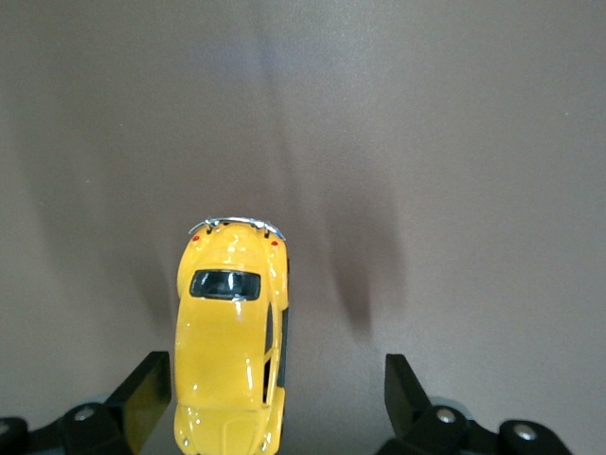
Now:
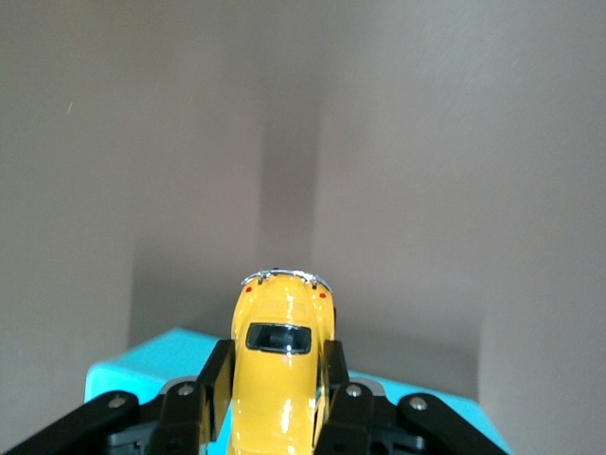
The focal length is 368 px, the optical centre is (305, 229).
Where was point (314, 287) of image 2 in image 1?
moved
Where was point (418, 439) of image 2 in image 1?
on the gripper
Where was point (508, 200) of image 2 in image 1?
[413, 212]
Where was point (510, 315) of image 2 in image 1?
[471, 404]
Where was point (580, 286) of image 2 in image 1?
[569, 325]
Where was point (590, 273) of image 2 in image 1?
[578, 299]
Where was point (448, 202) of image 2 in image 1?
[310, 244]
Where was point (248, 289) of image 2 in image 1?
moved
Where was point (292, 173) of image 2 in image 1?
[13, 267]
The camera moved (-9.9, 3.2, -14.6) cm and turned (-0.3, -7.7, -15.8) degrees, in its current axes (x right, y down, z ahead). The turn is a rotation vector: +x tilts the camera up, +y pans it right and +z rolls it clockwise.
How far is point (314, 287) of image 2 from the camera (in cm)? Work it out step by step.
Match in image 1: it moved, so can't triangulate
Depth: about 16.8 cm
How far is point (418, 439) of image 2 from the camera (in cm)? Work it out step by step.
Match in image 1: it moves with the camera, so can't triangulate
Depth: about 9.9 cm
